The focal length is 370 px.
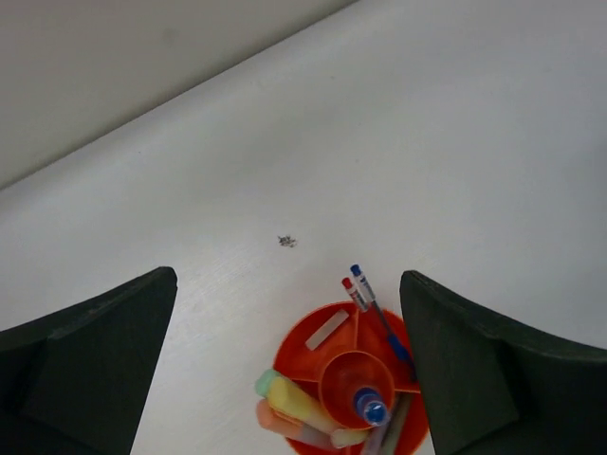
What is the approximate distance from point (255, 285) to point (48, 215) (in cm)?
28.5

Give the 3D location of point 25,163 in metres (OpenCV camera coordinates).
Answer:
(-0.347, -0.088, 0.462)

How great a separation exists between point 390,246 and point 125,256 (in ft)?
1.066

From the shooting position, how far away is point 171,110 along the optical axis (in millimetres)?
501

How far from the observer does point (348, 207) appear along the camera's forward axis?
46.2 cm

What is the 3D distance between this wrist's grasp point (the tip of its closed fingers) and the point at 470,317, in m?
0.075

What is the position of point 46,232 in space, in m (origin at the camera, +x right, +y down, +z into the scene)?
(-0.322, -0.001, 0.466)

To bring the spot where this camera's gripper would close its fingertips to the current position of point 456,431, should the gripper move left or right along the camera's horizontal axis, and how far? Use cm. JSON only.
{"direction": "right", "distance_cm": 4.6}

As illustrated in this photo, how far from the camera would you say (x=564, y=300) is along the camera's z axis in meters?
0.426

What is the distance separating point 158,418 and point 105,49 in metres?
0.407

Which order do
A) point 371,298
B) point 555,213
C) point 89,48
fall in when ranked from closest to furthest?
point 371,298 < point 89,48 < point 555,213

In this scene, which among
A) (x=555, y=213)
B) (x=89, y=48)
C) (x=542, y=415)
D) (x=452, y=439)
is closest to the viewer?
(x=542, y=415)

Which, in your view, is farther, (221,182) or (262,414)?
(221,182)

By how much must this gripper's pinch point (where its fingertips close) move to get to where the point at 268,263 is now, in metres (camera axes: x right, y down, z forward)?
(-0.032, 0.020, 0.299)

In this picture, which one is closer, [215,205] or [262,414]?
[262,414]

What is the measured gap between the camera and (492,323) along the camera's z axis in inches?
3.48

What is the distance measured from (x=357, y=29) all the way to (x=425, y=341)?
520 mm

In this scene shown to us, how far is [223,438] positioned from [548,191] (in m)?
0.485

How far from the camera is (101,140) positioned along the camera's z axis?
0.494m

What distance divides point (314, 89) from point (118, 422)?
476 mm

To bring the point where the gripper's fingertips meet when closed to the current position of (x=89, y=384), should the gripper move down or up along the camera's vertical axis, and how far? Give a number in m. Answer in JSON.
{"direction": "down", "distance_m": 0.020}

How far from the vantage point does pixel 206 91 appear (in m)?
0.507

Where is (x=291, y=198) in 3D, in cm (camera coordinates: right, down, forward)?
(-1.0, -4.4, 46.7)

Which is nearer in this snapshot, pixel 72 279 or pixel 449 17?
pixel 72 279

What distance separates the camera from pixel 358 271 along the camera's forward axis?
318mm

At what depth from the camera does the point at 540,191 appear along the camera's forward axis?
0.458 m

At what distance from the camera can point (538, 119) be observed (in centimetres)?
48.2
